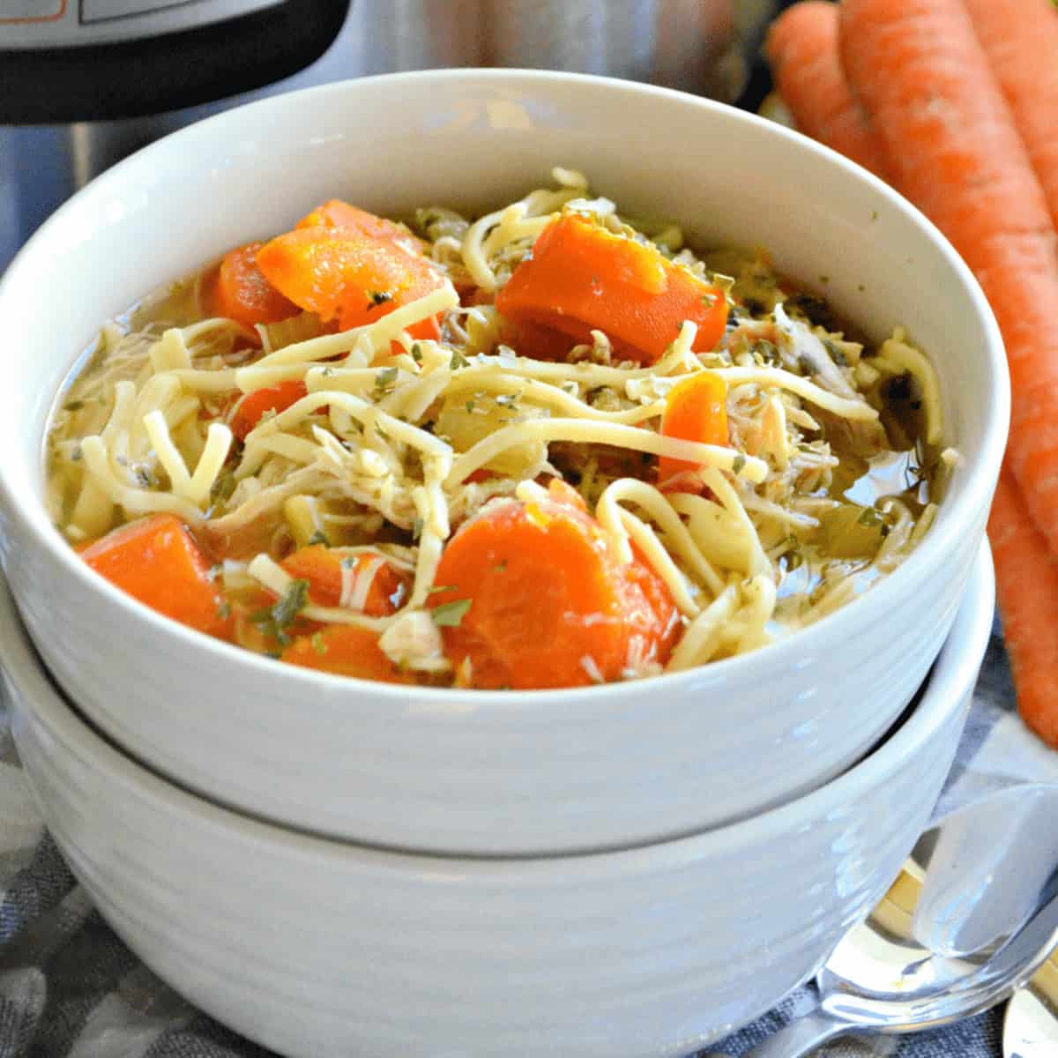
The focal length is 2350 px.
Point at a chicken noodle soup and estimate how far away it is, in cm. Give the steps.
Position in the image: (492, 449)
Edge pixels: (48, 443), (949, 455)
Size in pixels = sqrt((949 - 48)^2 + (455 - 443)^2) = 901 px
Physical size: about 12.8 cm
Distance = focal length * physical size / size in pixels = 2350 * 12.8 / 901 = 33.4 cm
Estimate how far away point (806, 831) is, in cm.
29.6
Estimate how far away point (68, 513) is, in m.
0.335
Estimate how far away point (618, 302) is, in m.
0.354
